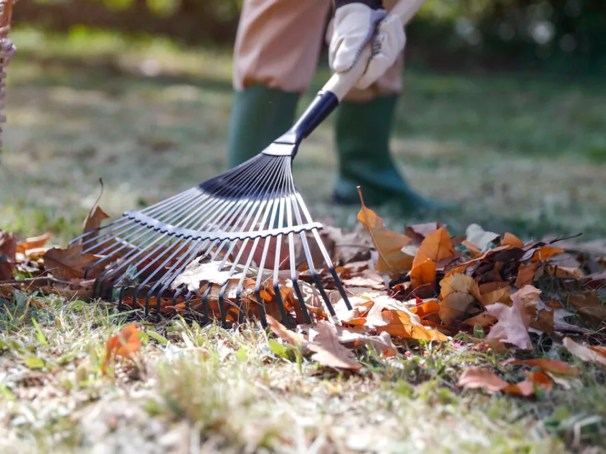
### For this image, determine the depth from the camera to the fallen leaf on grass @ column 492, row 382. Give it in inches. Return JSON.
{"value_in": 62.8}

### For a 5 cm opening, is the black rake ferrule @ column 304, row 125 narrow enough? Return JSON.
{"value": true}

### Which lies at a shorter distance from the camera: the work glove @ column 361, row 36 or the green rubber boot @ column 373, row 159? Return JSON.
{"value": "work glove"}

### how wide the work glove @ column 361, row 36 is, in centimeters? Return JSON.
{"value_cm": 12.8}

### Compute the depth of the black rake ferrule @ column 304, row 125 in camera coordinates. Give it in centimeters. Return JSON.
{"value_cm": 202.6}

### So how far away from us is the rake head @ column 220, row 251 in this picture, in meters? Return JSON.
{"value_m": 1.963}

